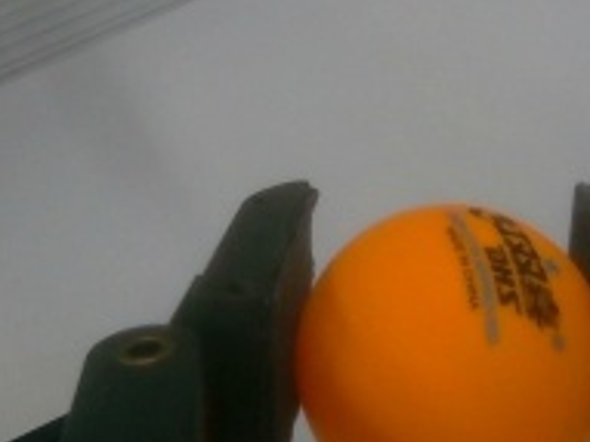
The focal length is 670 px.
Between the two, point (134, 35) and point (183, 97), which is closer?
point (183, 97)

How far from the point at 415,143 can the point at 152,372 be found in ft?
0.55

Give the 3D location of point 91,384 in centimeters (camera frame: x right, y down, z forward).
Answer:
(-1.9, 1.5, 6.6)

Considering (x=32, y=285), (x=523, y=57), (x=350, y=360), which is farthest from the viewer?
(x=523, y=57)

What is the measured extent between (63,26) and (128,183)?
9.2 cm

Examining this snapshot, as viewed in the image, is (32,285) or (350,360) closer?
(350,360)

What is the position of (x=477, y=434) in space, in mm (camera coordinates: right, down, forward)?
(17, 20, 63)

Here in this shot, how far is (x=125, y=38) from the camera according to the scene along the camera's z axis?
0.27 metres

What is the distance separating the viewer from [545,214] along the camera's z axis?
0.20m

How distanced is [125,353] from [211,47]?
208 mm

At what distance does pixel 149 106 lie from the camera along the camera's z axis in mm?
248

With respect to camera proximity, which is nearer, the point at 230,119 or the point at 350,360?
the point at 350,360

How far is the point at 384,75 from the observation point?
9.46 inches

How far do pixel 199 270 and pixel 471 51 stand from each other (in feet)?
0.41

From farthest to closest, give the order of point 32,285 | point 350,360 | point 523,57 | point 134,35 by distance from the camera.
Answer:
point 134,35, point 523,57, point 32,285, point 350,360

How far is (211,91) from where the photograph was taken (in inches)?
9.79

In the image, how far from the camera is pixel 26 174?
0.783 feet

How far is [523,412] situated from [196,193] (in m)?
0.17

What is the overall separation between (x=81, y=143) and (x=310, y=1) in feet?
0.34

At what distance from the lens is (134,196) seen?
0.743 ft

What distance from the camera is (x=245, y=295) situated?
74mm

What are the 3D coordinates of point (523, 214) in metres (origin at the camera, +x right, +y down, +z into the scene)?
(0.070, -0.002, 0.199)

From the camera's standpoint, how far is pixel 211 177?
22.6cm
